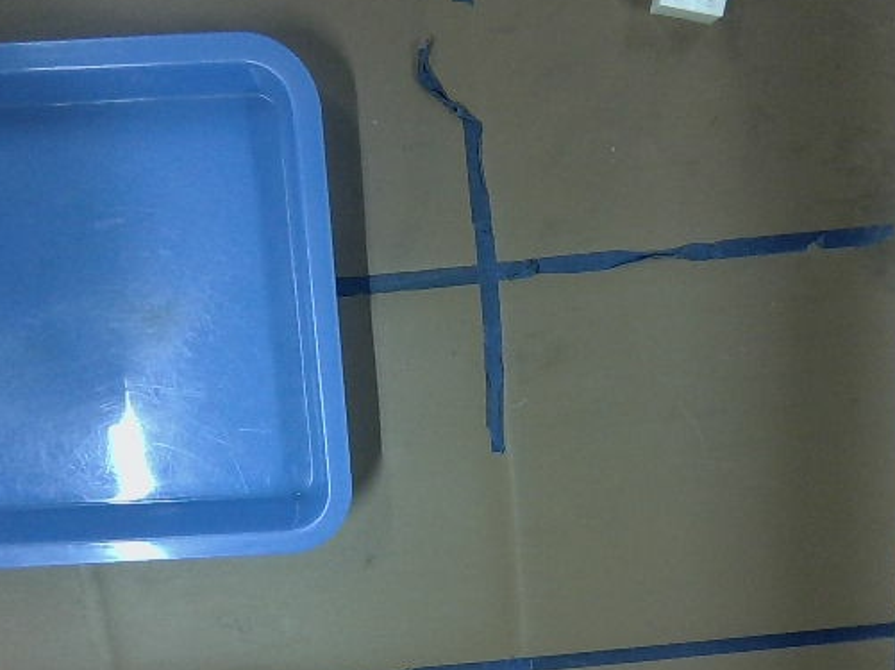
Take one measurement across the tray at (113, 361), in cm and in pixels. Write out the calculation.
True span ≈ 26.3 cm
Edges: (93, 39), (120, 560)
Span in pixels = √((120 − 93)² + (560 − 39)²) = 522 px
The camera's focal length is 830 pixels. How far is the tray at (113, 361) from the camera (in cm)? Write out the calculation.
Distance = focal length × true span ÷ span in pixels = 830 × 26.3 ÷ 522 = 41.8 cm
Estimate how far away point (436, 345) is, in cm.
45.3
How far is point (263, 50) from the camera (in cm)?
38.2
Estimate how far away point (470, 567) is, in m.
0.486
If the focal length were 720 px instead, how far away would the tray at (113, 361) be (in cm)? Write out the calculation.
Distance = focal length × true span ÷ span in pixels = 720 × 26.3 ÷ 522 = 36.3 cm
